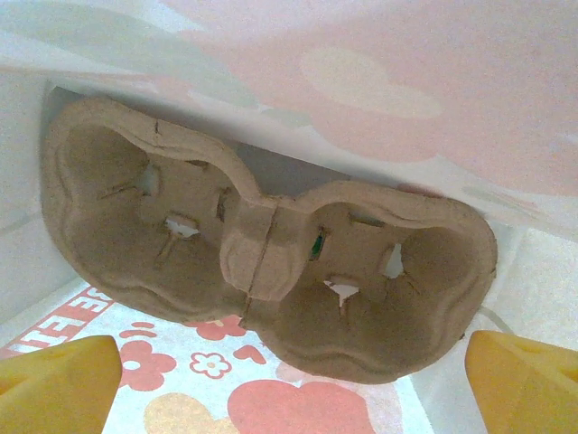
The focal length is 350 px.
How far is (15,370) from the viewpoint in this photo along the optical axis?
0.236 ft

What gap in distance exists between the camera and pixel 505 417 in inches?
3.13

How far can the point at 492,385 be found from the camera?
8.4 cm

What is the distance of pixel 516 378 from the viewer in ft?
0.247

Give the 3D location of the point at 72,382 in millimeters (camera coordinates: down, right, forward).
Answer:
(35, -47, 75)

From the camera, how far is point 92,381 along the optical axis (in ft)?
0.271

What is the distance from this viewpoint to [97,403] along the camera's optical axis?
85mm

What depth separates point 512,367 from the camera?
0.251 ft

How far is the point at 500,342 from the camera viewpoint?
0.268 ft

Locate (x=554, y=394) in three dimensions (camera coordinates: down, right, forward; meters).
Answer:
(0.033, 0.049, 0.065)

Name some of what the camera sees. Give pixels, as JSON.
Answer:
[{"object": "brown pulp cup carrier", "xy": [261, 263]}]
